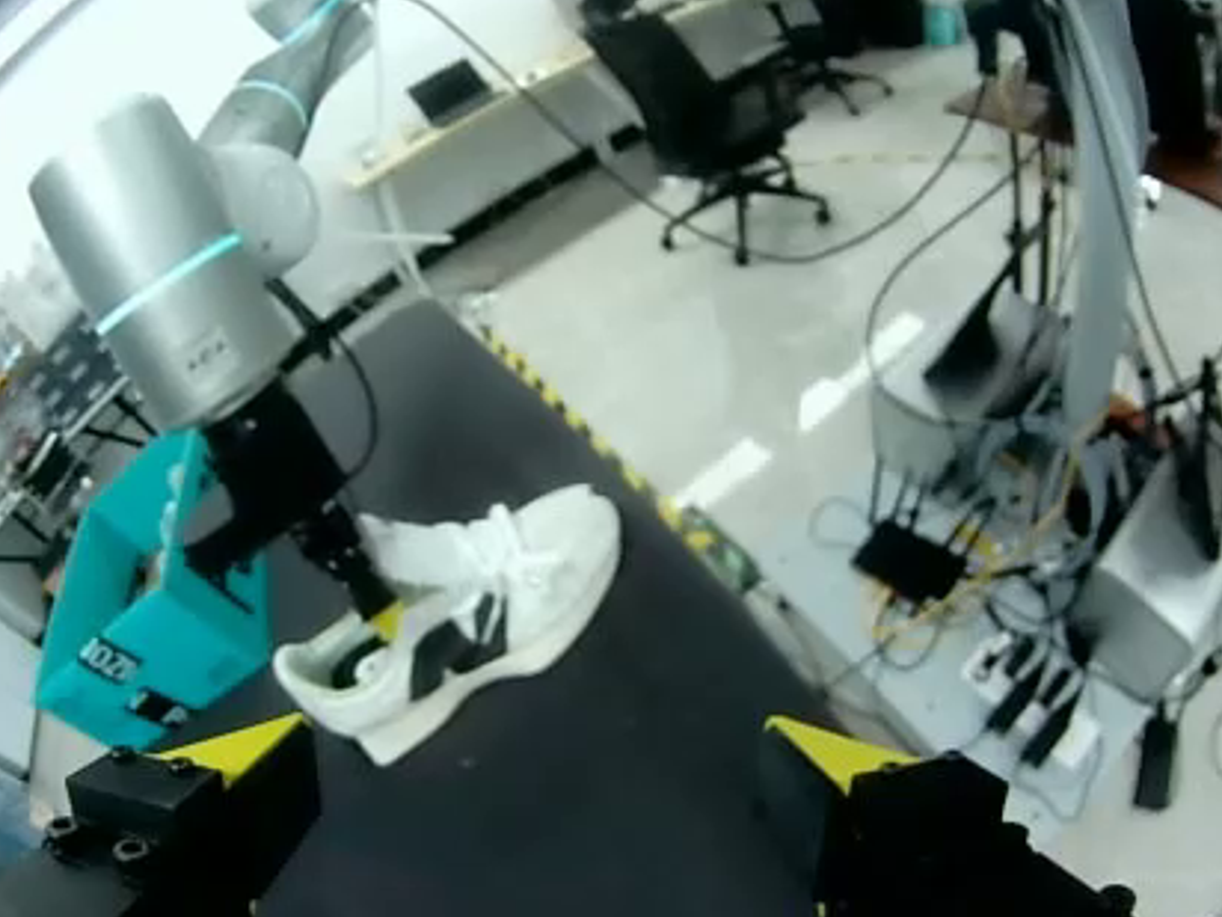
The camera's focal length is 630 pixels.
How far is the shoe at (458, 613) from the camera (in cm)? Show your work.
Physical size ≈ 13.5 cm
Edge pixels: (404, 525), (497, 677)
Size in pixels = sqrt((497 - 404)^2 + (677 - 525)^2) = 178 px
Distance from the camera = focal length * physical size / size in pixels = 630 * 13.5 / 178 = 47.8 cm
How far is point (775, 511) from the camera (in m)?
1.354
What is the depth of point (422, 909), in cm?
37.2
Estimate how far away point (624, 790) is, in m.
0.378
